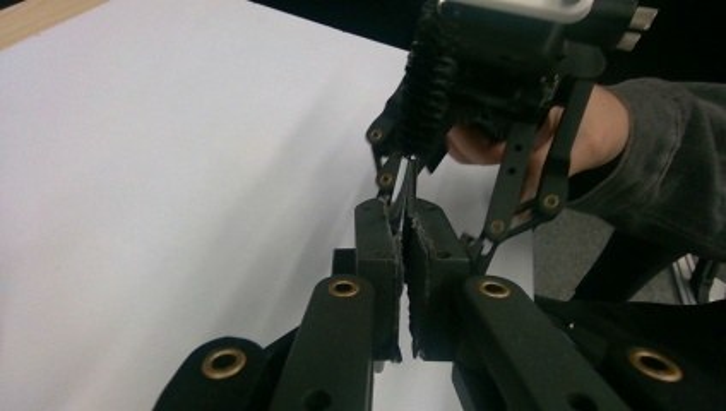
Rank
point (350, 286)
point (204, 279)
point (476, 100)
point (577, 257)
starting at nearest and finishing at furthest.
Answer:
point (350, 286) < point (476, 100) < point (204, 279) < point (577, 257)

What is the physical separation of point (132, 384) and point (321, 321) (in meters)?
0.188

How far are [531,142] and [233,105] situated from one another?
0.277 meters

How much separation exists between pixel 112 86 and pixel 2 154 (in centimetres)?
10.2

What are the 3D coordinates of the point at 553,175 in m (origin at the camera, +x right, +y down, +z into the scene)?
(0.079, -0.013, 0.154)

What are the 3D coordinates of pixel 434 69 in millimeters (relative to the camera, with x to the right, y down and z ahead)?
(17, -32, 88)

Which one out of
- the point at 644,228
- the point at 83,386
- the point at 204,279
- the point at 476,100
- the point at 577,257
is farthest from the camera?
the point at 577,257

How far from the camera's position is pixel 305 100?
1.207 ft

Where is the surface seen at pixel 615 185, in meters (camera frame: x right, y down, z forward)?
(0.157, -0.012, 0.229)

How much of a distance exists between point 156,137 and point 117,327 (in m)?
0.159

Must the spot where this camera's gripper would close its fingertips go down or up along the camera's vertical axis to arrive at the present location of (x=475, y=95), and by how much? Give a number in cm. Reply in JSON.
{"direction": "up", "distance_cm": 5.6}

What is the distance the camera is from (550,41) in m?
0.121

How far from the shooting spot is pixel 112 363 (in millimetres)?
198

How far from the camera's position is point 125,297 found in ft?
0.724

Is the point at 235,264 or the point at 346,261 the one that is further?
the point at 235,264

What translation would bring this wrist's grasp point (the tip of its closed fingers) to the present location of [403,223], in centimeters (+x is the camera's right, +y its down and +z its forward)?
(0.2, -0.2, -0.2)

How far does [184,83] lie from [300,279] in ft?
0.768

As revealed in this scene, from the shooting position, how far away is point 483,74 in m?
0.164

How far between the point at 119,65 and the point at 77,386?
0.291 metres

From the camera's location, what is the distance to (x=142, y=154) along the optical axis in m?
0.290

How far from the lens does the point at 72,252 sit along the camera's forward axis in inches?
9.11

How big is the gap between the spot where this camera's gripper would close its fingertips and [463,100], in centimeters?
8.7

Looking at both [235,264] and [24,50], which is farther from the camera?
[24,50]

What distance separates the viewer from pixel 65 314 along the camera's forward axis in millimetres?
208

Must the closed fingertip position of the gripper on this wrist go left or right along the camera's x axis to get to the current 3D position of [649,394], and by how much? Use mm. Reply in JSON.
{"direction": "right", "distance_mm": 30}

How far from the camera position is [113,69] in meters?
0.347

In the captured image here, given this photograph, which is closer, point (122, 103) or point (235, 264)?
point (235, 264)
